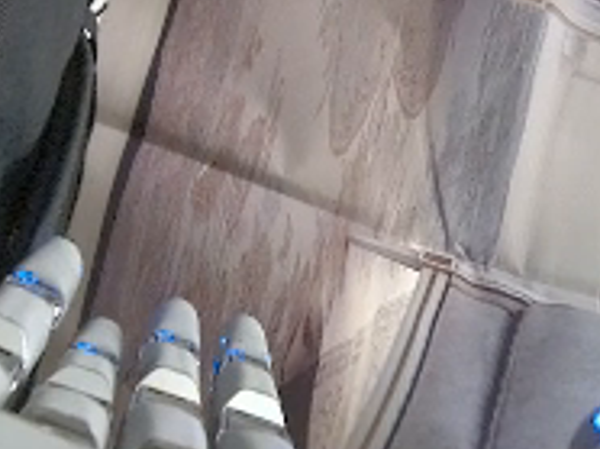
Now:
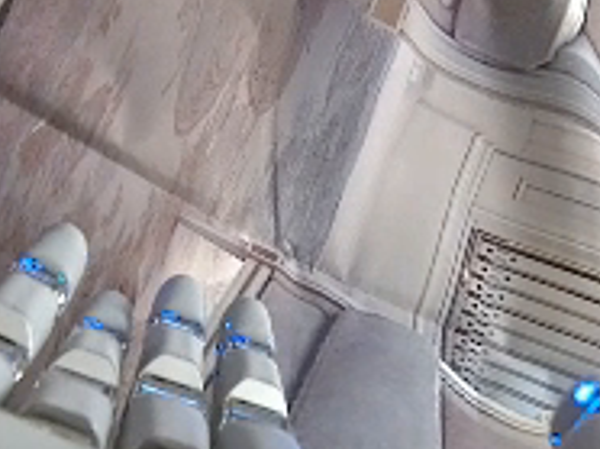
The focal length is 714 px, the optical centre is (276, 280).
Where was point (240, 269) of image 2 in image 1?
[417, 280]
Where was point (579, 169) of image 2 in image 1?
out of view
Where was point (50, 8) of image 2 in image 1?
[195, 52]
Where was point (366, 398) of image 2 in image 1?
[568, 395]
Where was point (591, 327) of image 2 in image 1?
out of view
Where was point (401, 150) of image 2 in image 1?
[563, 128]
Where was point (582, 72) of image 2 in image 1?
out of view
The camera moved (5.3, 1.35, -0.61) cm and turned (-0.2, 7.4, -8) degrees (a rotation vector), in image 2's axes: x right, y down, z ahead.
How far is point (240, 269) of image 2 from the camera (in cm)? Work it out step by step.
Same point in image 1: (417, 280)
Lens distortion: small
Without the rotation = (417, 280) rotated by (0.2, -7.4, 8) degrees = (322, 290)
Disparity in x = 322 − 240 = 82 px
Pixels from centre = 322 − 276 = 46 px
Depth = (focal length × move right − pixels from centre × move ahead) ÷ disparity = (714 × 5.3 − 46 × (-0.61)) ÷ 82 = (3784.2 − (-28.06)) ÷ 82 = 3812.26 ÷ 82 = 46.5 cm
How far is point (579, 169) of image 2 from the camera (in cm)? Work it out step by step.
Same point in image 1: out of view, so can't triangulate
Depth ≈ 52.3 cm
